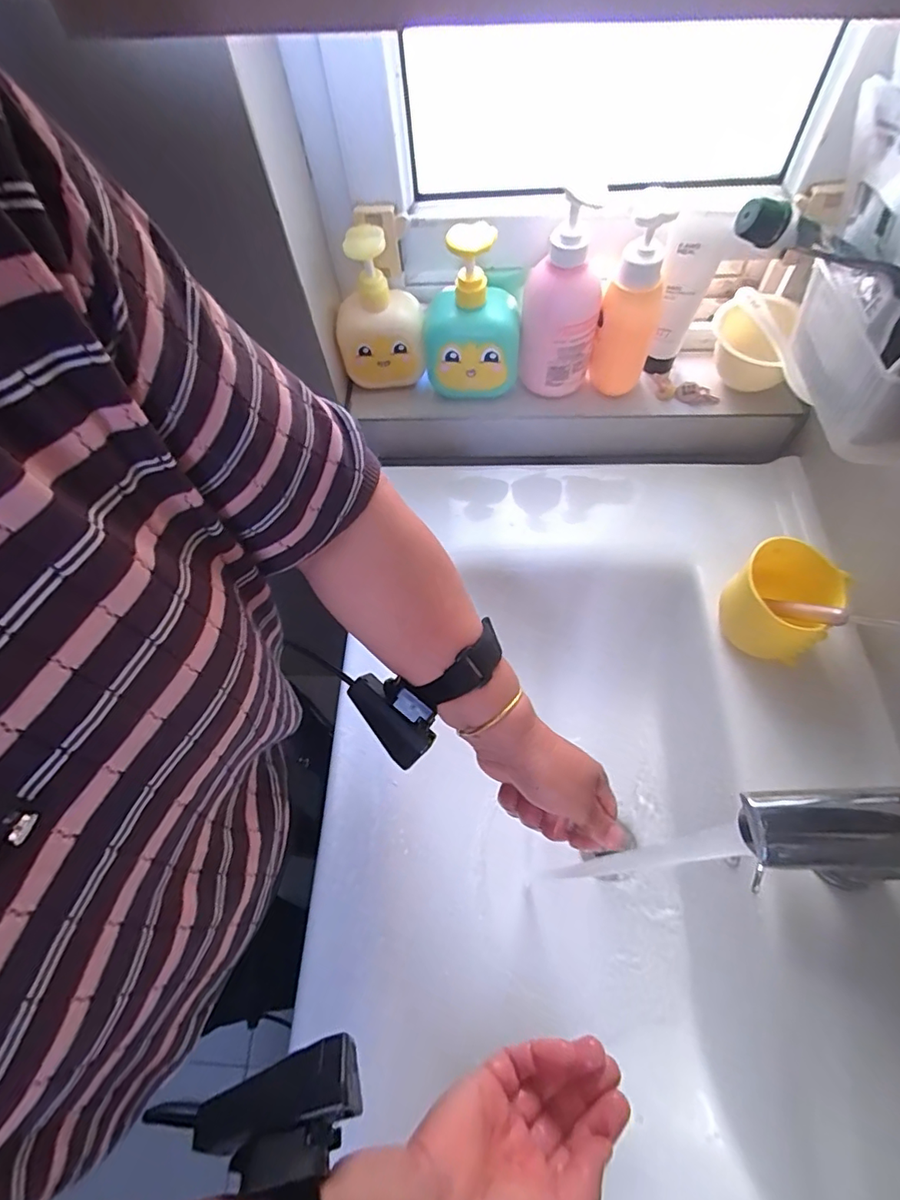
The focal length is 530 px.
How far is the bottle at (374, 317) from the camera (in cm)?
55.9
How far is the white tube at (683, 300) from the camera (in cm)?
55.7
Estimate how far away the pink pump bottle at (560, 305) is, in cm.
54.1
